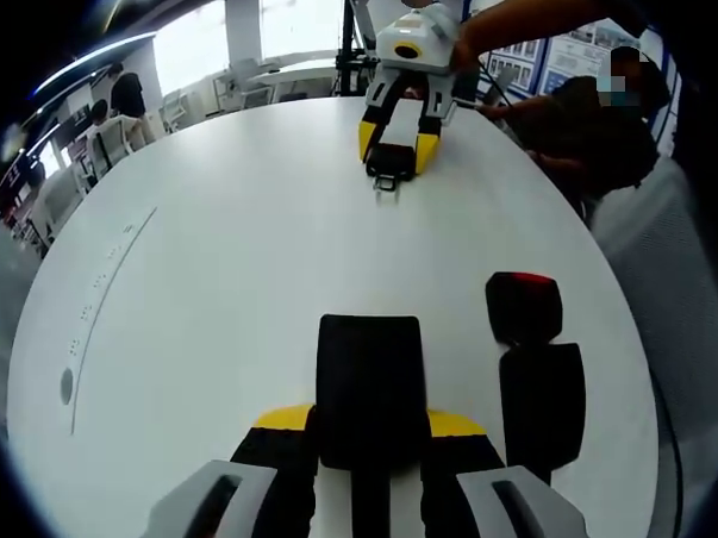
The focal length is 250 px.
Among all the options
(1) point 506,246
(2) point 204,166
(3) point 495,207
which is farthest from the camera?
(2) point 204,166

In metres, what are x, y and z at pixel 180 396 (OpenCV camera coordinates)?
(-0.116, 0.078, 0.116)

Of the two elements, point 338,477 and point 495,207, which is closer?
point 338,477

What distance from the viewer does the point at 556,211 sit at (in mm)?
238

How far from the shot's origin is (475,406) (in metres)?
0.116

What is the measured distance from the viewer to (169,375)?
0.124m

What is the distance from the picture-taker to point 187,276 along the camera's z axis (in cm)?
17.5

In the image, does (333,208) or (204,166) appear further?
(204,166)

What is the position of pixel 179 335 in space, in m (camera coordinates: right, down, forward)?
(-0.129, 0.044, 0.143)

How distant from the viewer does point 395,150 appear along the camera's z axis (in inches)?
9.65

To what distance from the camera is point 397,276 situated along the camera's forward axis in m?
0.173

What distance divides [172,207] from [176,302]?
0.160 m

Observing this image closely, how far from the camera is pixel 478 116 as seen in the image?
468 millimetres

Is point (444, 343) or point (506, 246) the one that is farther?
point (506, 246)

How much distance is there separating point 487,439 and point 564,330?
0.448 ft

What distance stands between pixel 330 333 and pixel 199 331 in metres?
0.104

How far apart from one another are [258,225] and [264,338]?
10.8cm

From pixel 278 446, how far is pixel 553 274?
23.5 cm

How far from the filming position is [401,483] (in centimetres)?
9.2

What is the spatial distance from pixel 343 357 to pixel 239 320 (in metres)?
0.086

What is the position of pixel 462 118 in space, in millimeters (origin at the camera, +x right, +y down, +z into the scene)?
(213, -324, 433)

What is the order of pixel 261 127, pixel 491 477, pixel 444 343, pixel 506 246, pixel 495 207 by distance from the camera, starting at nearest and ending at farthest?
pixel 491 477, pixel 444 343, pixel 506 246, pixel 495 207, pixel 261 127

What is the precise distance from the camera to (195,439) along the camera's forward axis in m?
0.101
